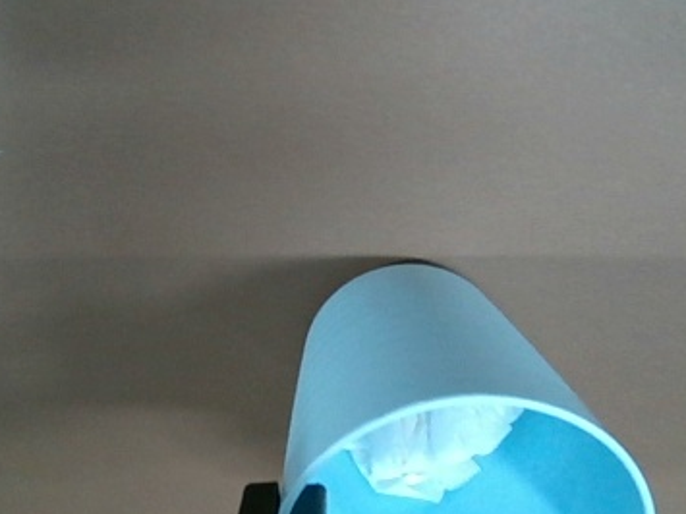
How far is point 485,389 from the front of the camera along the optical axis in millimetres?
143

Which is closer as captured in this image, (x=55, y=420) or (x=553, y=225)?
(x=553, y=225)

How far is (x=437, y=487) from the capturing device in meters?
0.211

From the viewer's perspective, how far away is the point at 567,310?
222 millimetres

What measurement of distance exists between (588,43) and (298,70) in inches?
2.91

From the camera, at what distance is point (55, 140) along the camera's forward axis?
0.649ft

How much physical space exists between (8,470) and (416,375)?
0.164m

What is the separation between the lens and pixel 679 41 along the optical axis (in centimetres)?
18.9

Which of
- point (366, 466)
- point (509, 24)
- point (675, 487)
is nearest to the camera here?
point (509, 24)

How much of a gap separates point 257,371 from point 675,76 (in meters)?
0.143

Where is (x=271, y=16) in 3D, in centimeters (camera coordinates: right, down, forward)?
(-1.8, -6.0, 18.5)

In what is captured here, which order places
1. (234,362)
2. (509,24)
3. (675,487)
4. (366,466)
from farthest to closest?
(675,487) > (234,362) > (366,466) > (509,24)

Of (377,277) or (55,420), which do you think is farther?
(55,420)

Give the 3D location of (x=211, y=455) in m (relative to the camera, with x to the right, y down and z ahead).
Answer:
(-0.043, 0.064, 0.243)

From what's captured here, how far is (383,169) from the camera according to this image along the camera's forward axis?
0.202 metres

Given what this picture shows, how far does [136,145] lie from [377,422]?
4.14 inches

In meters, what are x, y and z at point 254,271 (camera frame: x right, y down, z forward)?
(-0.026, 0.004, 0.215)

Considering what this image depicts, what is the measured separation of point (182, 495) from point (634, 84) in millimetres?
188

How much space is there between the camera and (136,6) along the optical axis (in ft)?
0.602

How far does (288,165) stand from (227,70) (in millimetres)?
30

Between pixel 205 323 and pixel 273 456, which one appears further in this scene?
pixel 273 456

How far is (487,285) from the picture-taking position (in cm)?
21.8

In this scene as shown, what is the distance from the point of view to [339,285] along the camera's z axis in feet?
0.712
